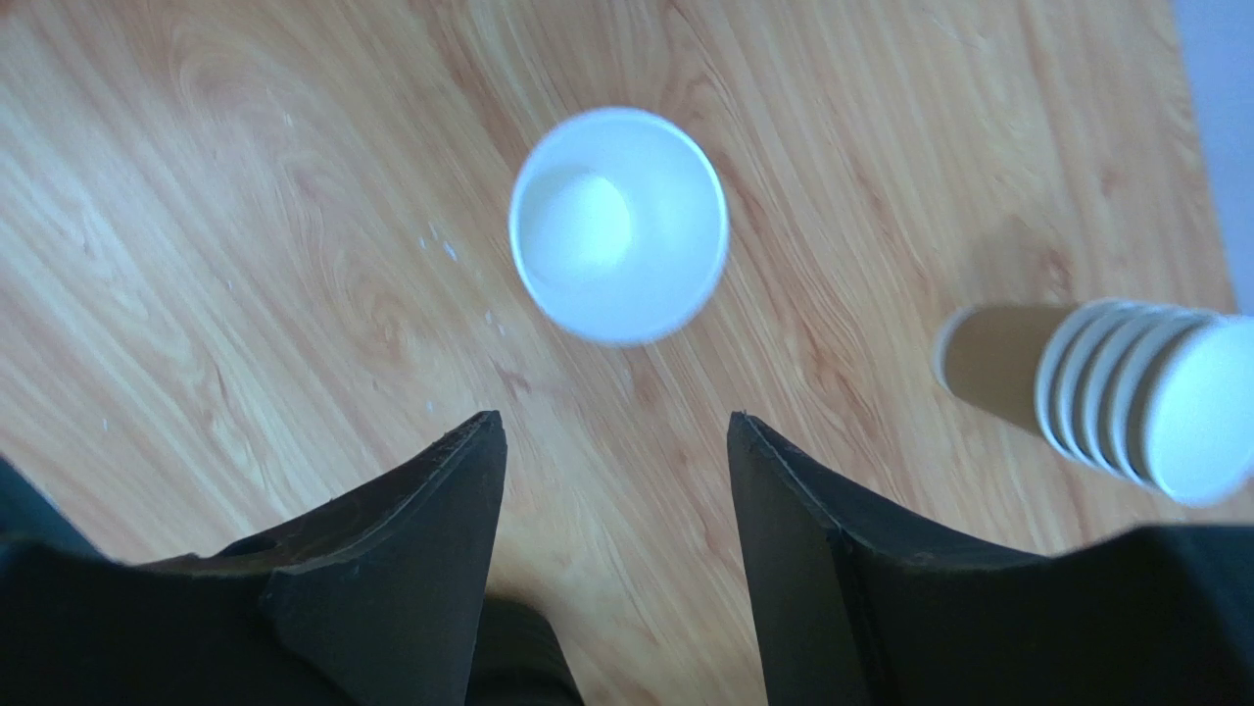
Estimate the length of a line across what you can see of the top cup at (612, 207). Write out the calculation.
Physical size ≈ 9.0 cm
Edge pixels: (581, 114), (656, 339)
Apparent size = √((656 − 581)² + (339 − 114)²) = 237 px
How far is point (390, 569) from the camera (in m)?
0.075
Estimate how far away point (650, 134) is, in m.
0.247
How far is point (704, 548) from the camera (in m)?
0.389
